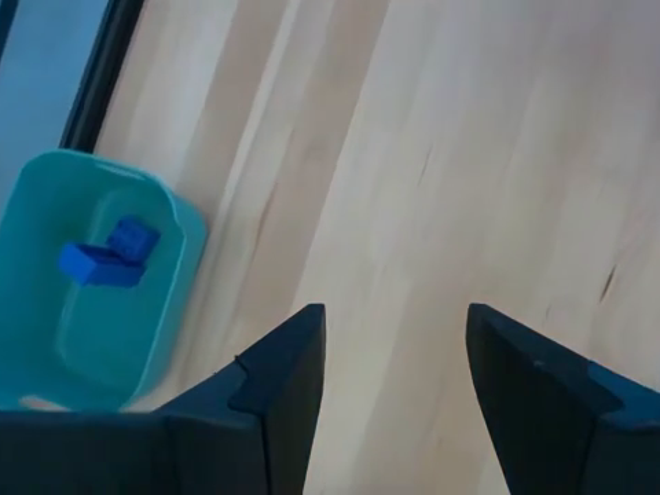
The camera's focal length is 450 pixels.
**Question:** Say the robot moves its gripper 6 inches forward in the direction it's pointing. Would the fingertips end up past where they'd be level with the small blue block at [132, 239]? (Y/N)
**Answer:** N

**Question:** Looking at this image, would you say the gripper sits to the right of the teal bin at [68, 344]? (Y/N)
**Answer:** Y

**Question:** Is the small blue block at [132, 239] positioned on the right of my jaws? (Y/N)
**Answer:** N

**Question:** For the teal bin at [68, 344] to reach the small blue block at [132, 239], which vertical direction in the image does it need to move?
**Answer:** up

